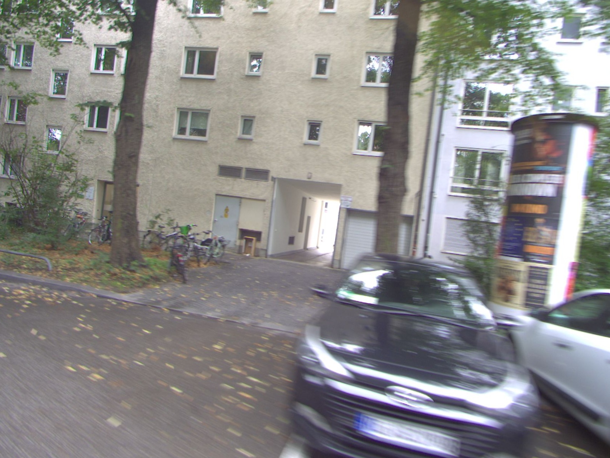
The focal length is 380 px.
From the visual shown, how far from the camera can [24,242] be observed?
10.5 metres

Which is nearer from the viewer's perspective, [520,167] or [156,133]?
[520,167]

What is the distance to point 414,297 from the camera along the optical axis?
16.9 feet

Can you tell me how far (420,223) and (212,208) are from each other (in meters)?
9.19

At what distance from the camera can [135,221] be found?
8.76 metres

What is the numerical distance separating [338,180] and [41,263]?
35.6 feet

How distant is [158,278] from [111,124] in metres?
13.2

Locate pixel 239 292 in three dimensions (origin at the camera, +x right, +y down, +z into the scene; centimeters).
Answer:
(-153, 142, 874)

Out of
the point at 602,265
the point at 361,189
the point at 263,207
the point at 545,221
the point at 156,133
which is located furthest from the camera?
the point at 156,133

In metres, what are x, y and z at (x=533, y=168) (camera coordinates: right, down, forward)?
(4.19, -1.06, 6.89)

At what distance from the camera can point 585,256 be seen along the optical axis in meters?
8.66

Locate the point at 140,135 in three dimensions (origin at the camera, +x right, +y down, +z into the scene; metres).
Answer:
(-3.83, -2.10, 8.90)

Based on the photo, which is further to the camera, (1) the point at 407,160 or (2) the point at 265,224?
(2) the point at 265,224

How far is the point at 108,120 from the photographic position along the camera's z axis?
18773mm

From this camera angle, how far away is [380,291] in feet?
15.0

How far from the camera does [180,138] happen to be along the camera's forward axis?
17.8 m

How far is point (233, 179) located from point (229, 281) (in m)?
8.23

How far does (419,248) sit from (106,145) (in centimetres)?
1560

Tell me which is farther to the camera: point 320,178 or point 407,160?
point 320,178

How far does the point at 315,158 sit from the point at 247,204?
3692 mm

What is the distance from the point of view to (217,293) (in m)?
8.30

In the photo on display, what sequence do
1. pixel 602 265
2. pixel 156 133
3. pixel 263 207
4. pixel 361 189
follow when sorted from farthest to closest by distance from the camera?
pixel 156 133 > pixel 263 207 > pixel 361 189 > pixel 602 265

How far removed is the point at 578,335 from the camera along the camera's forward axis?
3.68 meters
